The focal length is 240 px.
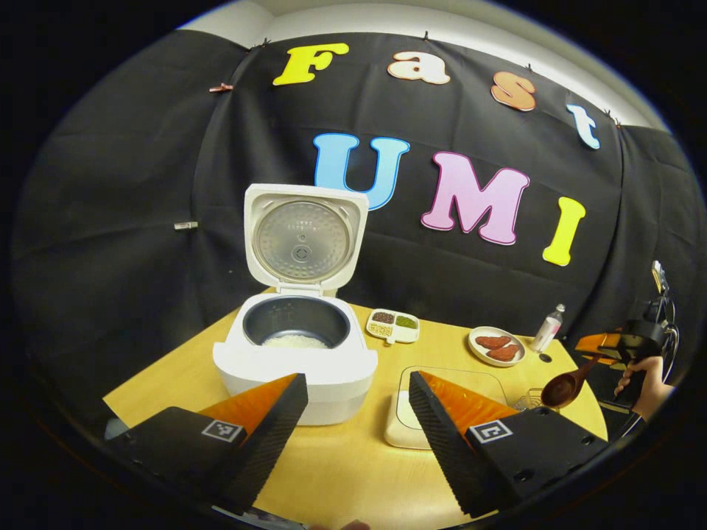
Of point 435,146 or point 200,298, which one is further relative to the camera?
point 200,298

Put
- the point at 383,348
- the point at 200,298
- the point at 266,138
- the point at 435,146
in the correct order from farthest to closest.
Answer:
the point at 200,298, the point at 266,138, the point at 435,146, the point at 383,348

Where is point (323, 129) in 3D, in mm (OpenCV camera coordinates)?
(-109, -559, 716)

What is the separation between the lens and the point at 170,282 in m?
0.741

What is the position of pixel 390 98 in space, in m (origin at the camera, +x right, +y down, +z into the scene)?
(0.130, -0.677, 0.631)

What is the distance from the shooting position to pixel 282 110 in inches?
28.01

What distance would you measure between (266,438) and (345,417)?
307 mm

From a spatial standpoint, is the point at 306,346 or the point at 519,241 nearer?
the point at 306,346

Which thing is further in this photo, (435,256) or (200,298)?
(200,298)

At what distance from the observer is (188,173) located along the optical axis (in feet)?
2.339

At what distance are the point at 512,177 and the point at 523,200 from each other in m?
0.096

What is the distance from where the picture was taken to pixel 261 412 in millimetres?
87

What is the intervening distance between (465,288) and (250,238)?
708mm

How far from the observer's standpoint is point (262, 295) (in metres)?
0.487

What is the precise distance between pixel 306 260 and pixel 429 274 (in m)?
0.471

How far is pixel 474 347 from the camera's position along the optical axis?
1.882 ft

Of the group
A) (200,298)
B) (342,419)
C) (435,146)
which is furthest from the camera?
(200,298)

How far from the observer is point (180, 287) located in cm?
79.7

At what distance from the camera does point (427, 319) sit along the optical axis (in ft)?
2.742

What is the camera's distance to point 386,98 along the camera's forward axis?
0.634m

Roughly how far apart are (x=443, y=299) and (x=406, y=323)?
0.664 ft

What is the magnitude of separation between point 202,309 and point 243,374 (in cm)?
85.9

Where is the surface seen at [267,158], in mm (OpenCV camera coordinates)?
(-328, -463, 774)
